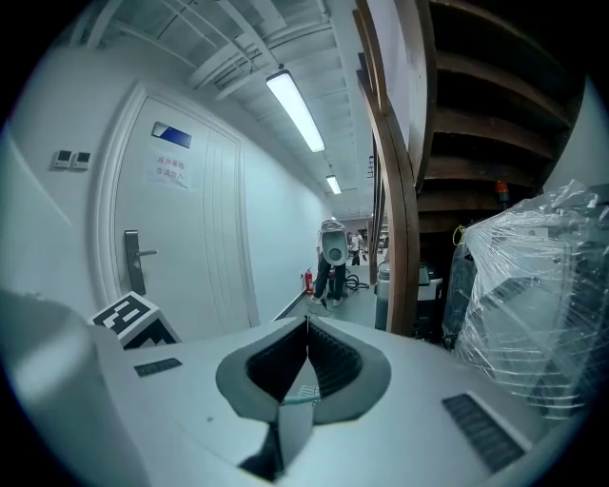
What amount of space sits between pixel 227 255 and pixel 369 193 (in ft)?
15.32

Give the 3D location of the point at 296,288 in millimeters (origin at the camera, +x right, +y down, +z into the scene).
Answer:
(-209, 816, 2616)

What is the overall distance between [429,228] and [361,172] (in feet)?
9.92

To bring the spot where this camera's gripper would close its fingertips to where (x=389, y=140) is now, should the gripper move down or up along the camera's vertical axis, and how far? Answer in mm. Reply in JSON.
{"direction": "up", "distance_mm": 794}

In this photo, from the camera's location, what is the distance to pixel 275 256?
2.04 metres

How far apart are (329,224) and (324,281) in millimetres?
926

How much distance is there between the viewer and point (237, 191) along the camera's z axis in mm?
1384

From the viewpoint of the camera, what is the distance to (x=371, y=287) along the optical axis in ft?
9.73

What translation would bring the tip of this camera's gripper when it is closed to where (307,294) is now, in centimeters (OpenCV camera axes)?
(1.2, 98.6, 282.5)

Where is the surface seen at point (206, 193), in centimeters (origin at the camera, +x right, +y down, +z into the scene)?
(-87.4, -44.4, 104.8)

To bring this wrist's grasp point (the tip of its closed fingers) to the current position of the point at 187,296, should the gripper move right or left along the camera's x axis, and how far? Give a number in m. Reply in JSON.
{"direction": "left", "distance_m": 0.889}

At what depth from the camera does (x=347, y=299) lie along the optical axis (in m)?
2.56

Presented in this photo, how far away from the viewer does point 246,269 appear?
1451 millimetres

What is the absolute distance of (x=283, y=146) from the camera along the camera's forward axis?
7.687ft

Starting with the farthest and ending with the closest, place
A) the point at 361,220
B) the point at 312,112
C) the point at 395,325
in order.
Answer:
the point at 361,220 > the point at 312,112 > the point at 395,325

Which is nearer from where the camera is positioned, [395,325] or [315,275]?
[395,325]

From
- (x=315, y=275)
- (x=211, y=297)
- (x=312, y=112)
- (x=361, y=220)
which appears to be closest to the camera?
(x=211, y=297)

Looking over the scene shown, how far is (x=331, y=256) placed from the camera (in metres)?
1.96

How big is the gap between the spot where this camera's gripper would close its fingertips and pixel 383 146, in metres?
1.16

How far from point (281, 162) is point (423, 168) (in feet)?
7.26

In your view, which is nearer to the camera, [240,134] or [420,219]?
[420,219]

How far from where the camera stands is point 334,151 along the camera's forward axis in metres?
2.72

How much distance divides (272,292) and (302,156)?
2776mm

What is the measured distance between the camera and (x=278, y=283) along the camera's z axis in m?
2.06

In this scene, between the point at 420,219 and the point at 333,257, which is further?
the point at 333,257

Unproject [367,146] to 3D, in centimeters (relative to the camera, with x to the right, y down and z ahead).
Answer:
(118.7, -196.0, 238.7)

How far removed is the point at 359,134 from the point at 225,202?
2436mm
